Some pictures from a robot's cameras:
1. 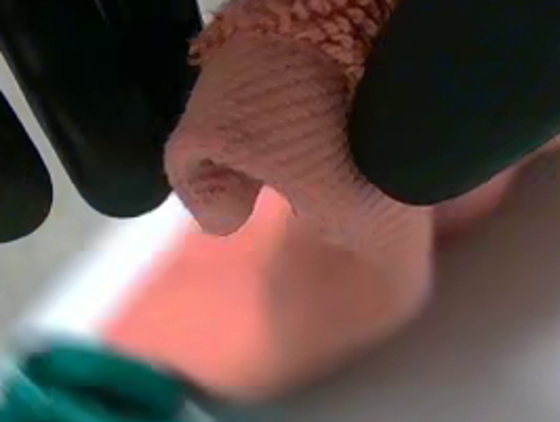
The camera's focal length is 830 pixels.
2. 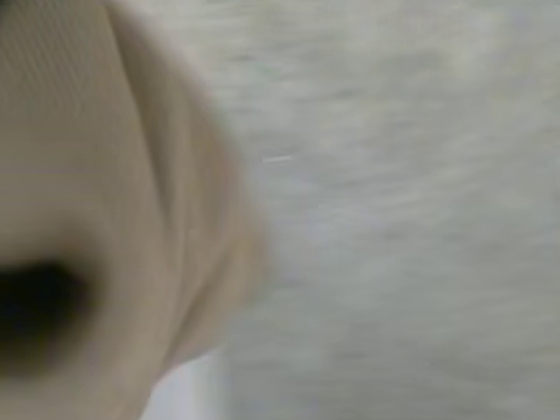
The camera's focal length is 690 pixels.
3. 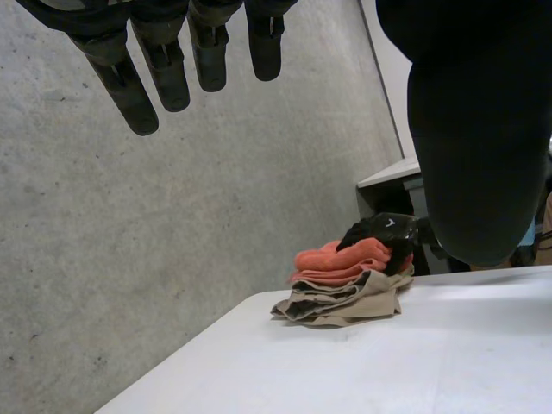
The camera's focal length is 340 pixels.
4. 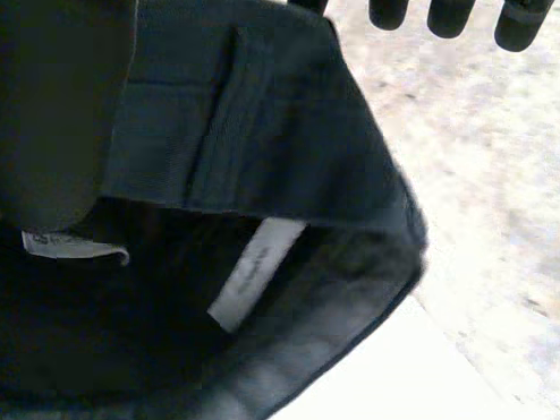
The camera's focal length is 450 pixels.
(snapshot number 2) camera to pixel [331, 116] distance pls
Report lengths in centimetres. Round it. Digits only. 54
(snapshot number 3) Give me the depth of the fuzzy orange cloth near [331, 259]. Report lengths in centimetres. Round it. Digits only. 66
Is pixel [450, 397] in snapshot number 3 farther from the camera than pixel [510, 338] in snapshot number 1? Yes.
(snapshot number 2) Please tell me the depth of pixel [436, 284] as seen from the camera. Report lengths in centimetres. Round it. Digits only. 62
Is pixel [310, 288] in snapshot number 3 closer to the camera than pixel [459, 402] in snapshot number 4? No.
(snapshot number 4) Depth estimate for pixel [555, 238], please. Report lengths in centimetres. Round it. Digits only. 48
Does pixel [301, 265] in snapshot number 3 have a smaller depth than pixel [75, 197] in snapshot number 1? No.
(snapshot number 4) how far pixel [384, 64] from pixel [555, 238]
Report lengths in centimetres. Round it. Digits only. 29
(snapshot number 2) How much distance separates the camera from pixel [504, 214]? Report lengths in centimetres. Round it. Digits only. 60
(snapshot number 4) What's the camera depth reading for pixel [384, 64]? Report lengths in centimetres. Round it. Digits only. 55
